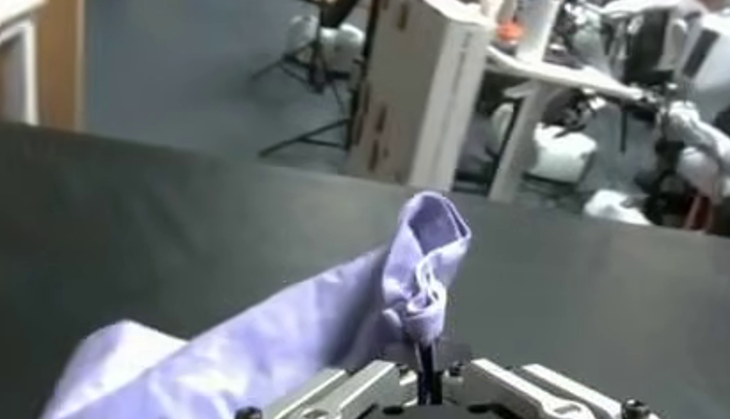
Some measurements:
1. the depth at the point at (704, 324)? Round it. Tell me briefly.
21 in or so.
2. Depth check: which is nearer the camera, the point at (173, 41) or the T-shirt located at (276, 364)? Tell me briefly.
Closer: the T-shirt located at (276, 364)
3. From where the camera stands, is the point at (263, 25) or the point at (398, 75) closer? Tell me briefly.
The point at (398, 75) sits closer.
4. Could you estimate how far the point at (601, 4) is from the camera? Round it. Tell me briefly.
105 in.
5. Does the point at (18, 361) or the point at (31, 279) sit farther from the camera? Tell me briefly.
My answer is the point at (31, 279).
